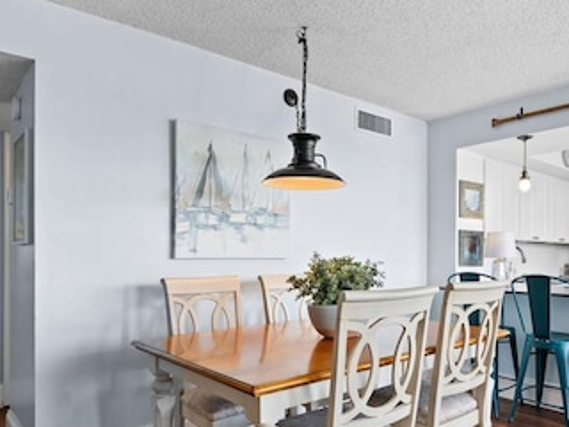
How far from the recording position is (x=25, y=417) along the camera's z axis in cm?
282

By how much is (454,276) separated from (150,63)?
8.85 ft

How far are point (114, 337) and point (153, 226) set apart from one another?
67 cm

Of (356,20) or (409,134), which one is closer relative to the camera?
(356,20)

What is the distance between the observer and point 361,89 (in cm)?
397

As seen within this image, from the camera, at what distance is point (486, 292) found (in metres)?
2.05

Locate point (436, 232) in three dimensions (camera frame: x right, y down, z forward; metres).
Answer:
(1.47, 0.19, 4.60)

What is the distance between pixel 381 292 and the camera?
1.64 metres

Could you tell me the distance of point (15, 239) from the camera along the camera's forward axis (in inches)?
131

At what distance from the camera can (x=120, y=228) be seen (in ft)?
9.69

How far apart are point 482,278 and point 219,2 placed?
3.05 m

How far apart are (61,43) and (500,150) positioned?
3.55 metres

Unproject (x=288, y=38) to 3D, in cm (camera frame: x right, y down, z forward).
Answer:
(5, -104, 314)

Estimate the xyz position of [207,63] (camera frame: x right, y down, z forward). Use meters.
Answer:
(-0.47, -0.94, 3.39)

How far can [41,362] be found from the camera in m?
2.66

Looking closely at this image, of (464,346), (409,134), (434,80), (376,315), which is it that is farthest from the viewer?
(409,134)

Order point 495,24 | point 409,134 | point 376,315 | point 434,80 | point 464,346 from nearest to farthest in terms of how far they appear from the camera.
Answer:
point 376,315 < point 464,346 < point 495,24 < point 434,80 < point 409,134

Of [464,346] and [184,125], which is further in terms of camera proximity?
[184,125]

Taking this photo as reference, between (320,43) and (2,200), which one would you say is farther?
(2,200)

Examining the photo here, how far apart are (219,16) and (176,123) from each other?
661 mm

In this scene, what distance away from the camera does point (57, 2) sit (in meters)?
2.86

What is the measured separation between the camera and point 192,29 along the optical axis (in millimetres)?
3089

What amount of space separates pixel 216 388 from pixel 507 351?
2.92 m
